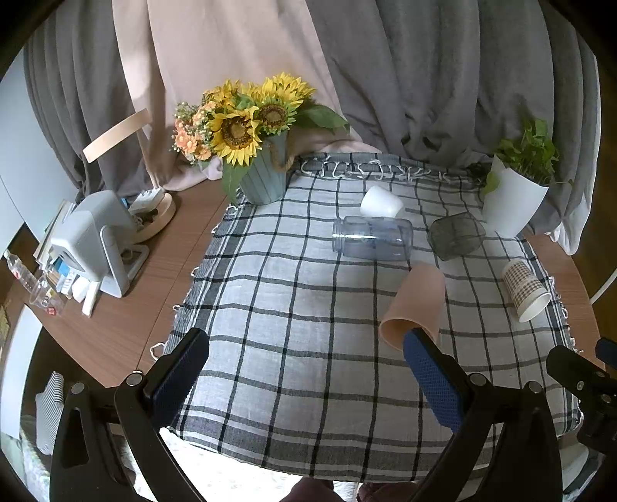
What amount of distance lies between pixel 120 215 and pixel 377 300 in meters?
0.492

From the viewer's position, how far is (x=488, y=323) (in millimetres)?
280

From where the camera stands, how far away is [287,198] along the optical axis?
52.0 cm

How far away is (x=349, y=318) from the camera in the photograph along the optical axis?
1.058 ft

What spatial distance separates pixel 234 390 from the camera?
26.7 centimetres

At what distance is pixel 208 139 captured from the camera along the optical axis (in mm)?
315

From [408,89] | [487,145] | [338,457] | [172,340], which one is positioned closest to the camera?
[338,457]

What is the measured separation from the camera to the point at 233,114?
29.0cm

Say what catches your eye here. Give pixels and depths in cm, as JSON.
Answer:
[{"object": "sunflower vase", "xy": [266, 178], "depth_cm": 45.9}]

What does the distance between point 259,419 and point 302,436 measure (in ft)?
0.187

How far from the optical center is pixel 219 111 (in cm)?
29.9

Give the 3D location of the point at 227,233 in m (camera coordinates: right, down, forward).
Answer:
(-0.159, -0.058, 0.462)

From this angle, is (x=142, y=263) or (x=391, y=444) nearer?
(x=391, y=444)

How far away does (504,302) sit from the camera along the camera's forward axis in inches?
11.57

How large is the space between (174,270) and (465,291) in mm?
533

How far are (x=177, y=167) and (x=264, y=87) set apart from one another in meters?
0.439

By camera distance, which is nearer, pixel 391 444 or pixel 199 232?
pixel 391 444

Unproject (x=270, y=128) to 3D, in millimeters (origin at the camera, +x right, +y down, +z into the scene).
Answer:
(-53, -203, 319)
